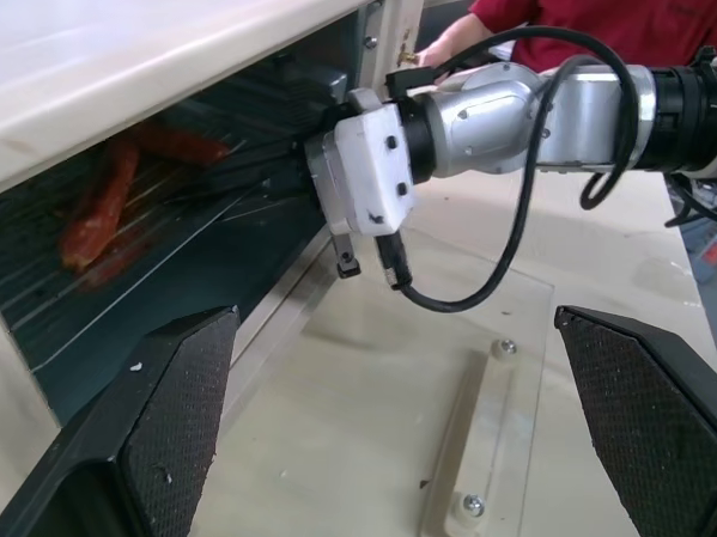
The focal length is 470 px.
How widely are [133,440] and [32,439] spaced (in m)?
0.094

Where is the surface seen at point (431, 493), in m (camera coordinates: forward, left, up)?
(0.230, -0.036, -0.111)

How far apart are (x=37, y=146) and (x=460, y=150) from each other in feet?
0.630

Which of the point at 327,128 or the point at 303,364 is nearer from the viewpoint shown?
the point at 327,128

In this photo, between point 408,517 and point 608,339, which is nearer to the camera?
point 608,339

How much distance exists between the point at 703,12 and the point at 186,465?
3.532ft

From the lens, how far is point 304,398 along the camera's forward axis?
25.5cm

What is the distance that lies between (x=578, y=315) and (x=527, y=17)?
105.2 cm

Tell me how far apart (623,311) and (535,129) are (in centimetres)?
19.8

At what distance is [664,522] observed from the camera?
68mm

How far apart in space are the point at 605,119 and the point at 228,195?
0.200m

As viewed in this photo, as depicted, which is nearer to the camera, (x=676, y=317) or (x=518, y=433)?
(x=518, y=433)

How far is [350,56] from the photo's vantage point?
0.877ft

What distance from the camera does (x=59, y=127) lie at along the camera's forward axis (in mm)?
90

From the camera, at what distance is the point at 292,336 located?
258 millimetres

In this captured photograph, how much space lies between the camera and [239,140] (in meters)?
0.301

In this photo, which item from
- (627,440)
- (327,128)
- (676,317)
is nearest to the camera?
(627,440)

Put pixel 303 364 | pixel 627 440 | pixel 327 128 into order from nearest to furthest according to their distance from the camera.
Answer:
1. pixel 627 440
2. pixel 327 128
3. pixel 303 364

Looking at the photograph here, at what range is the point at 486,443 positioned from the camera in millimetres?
252

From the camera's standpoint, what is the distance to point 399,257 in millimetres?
211

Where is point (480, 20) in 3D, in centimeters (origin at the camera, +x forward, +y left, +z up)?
(98.1, -25.2, 51.4)

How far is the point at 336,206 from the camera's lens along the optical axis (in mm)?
218

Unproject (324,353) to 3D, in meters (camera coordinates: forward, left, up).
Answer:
(0.279, 0.020, -0.050)
